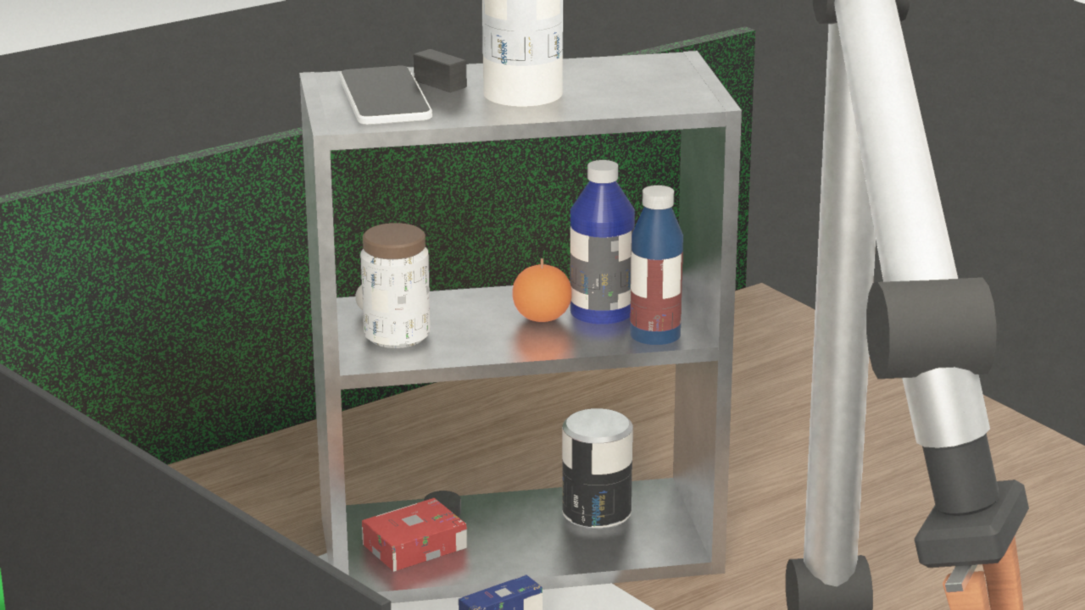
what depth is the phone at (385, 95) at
7.0 ft
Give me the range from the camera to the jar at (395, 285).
7.2 ft
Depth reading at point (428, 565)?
7.6 ft
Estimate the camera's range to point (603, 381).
9.0 ft
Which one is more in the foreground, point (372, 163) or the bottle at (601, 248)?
the bottle at (601, 248)
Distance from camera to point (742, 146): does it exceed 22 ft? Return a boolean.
false
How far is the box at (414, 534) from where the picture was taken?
7.6 ft
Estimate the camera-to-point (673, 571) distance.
7.6 ft
